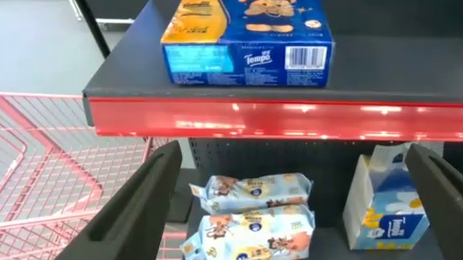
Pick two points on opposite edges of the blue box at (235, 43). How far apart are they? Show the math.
Physical size: about 15.5 cm
Edges: (162, 43), (332, 43)
Size in pixels = 332 - 162 = 170 px
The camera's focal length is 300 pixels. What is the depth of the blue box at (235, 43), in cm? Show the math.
Depth = focal length * physical size / size in pixels = 300 * 15.5 / 170 = 27.4 cm
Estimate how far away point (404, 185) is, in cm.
49.6
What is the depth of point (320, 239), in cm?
64.7
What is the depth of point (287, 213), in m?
0.57
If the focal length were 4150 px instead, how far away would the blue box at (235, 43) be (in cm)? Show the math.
Depth = focal length * physical size / size in pixels = 4150 * 15.5 / 170 = 378.4 cm
